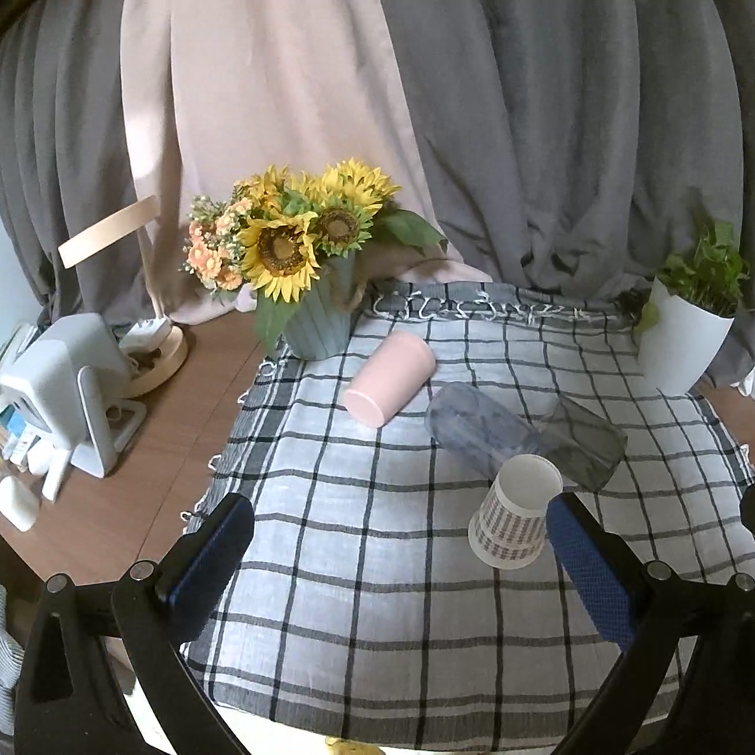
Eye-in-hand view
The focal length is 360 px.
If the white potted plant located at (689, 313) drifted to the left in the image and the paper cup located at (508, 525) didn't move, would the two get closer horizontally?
yes

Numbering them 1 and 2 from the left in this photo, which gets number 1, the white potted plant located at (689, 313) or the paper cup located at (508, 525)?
the paper cup

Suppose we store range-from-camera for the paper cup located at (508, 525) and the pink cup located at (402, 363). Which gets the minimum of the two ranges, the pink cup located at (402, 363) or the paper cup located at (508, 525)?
the paper cup

